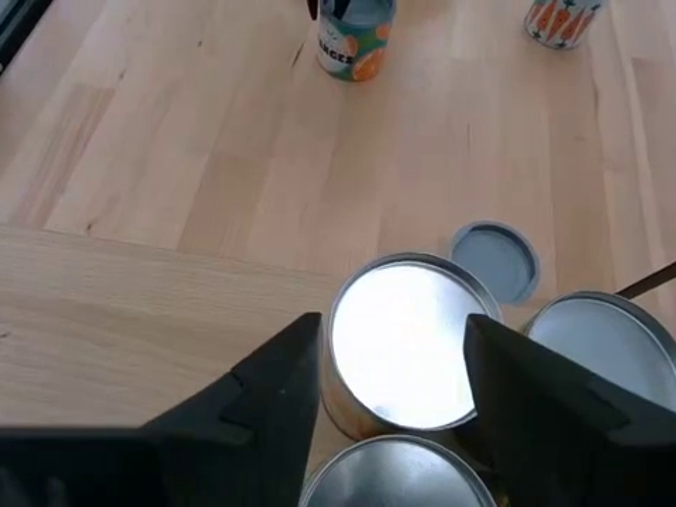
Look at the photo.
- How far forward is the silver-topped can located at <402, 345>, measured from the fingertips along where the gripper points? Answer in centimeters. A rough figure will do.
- Roughly 5 cm ahead of the tips.
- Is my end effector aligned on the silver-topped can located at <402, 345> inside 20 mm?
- No.
